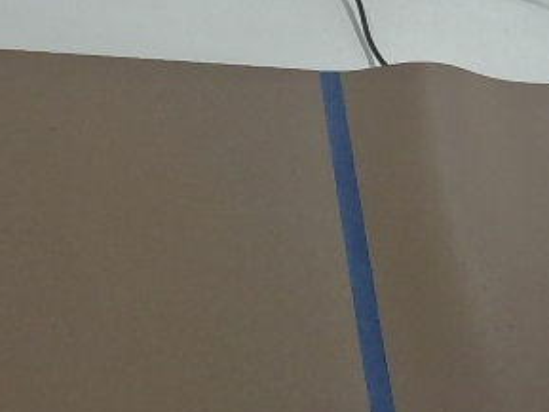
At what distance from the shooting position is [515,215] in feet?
1.340

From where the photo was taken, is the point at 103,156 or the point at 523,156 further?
the point at 523,156

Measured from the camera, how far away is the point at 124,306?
1.133ft

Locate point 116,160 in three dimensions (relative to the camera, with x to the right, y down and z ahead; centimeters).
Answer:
(-6.7, -1.9, 37.6)

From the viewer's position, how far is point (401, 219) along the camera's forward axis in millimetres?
392

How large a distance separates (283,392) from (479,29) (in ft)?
1.196

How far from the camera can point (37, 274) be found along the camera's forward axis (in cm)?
34.4

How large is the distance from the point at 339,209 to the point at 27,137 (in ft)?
0.446

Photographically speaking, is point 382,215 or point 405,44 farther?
point 405,44

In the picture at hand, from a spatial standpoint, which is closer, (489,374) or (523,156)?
(489,374)

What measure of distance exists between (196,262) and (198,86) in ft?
0.292

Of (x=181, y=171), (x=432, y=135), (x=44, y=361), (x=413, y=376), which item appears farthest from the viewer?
(x=432, y=135)

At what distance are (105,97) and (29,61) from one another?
3.7 cm

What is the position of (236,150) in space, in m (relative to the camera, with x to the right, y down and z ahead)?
(-0.017, -0.024, 0.391)

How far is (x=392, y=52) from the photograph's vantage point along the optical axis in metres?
0.586

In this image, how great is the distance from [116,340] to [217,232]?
62 mm

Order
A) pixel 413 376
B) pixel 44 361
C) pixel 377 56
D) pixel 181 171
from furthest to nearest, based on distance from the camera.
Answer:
pixel 377 56
pixel 181 171
pixel 413 376
pixel 44 361

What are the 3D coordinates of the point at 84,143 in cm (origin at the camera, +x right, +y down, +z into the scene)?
(-8.0, -2.7, 37.6)

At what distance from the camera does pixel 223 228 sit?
0.371 metres

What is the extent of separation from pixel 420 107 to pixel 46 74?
0.569ft

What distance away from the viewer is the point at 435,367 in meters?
0.362

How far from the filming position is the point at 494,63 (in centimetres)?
60.3

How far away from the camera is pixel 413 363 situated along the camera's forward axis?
36.0 centimetres
